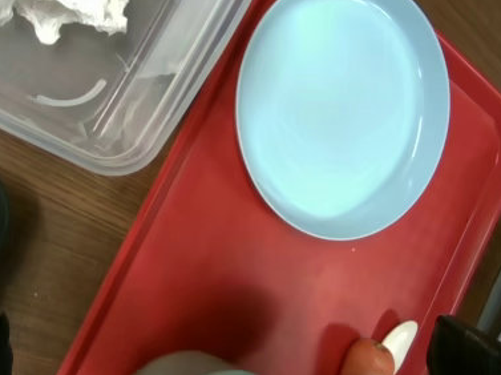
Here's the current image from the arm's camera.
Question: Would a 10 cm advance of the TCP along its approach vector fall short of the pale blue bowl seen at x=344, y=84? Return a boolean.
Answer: true

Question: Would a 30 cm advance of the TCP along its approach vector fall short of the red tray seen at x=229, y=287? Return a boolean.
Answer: false

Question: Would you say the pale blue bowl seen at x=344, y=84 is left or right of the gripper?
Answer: right

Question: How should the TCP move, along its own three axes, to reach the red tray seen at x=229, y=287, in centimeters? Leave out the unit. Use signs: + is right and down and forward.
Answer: [0.5, 12.6, 16.9]

